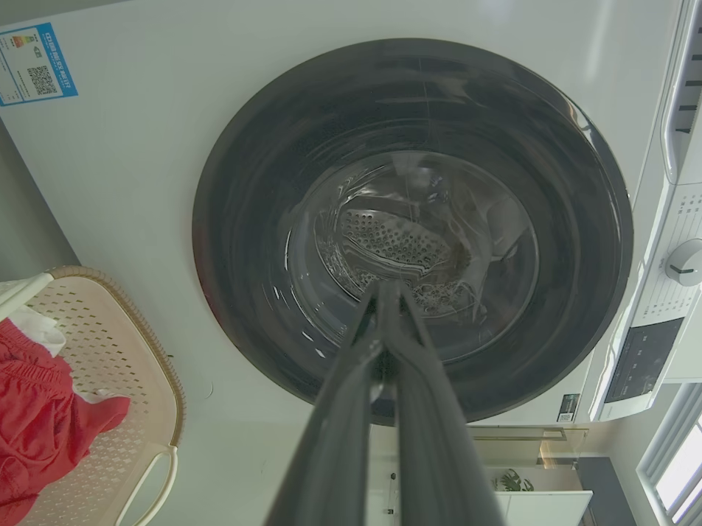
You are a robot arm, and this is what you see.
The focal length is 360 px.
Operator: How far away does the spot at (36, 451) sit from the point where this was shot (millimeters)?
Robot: About 390 mm.
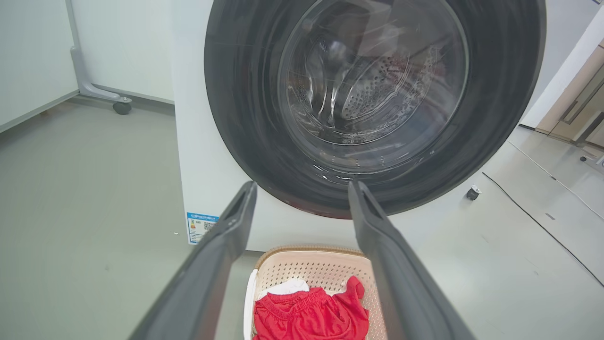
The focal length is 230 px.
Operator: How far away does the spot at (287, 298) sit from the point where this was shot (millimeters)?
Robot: About 492 mm.
